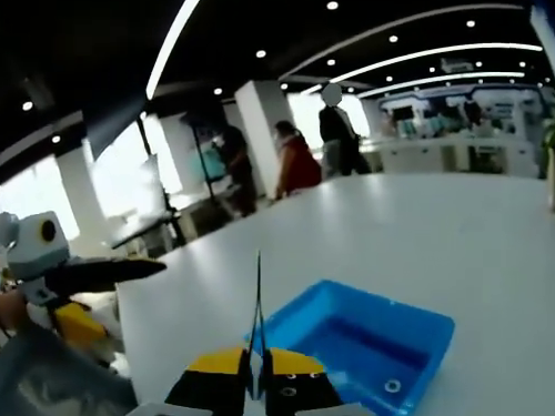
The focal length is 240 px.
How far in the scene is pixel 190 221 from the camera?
8.831 feet

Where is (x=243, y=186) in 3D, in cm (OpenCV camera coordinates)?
(-35.5, -22.5, 246.7)

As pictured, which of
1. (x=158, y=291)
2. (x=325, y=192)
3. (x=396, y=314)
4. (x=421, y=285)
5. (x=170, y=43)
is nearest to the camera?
(x=396, y=314)

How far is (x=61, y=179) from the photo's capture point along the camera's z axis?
9.081 ft

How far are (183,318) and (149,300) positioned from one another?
15.2 cm

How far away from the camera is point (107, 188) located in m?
3.284

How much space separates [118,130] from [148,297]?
70.5 cm

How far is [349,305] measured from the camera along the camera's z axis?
24.5 centimetres

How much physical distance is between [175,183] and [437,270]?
4355 mm

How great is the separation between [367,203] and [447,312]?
51.3 centimetres

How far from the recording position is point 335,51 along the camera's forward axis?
349.9cm

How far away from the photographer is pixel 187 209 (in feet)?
6.570

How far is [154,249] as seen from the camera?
2107 mm

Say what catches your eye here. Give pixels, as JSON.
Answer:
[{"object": "tweezers", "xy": [258, 301]}]

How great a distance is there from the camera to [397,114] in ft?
15.048

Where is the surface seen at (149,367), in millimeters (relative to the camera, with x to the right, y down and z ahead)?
(-176, 221, 236)

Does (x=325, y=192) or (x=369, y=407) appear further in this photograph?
(x=325, y=192)

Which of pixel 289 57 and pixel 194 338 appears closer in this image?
pixel 194 338
